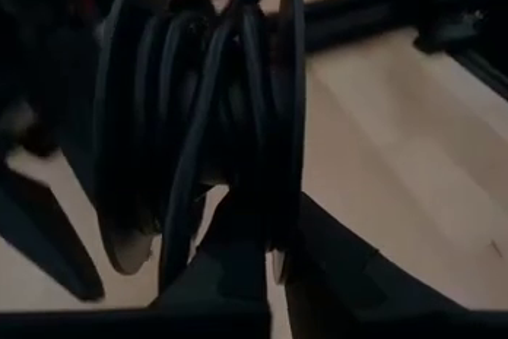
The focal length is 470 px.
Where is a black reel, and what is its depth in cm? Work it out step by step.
Pixel: (155, 133)
Edges: (94, 129), (302, 129)
Apparent size = 302 - 94 = 208 px
Physical size ≈ 4.0 cm
Depth = focal length × physical size / apparent size = 470 × 4.0 / 208 = 9.0 cm
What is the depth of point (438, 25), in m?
0.455
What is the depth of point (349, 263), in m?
0.070
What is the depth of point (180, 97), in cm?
9.6
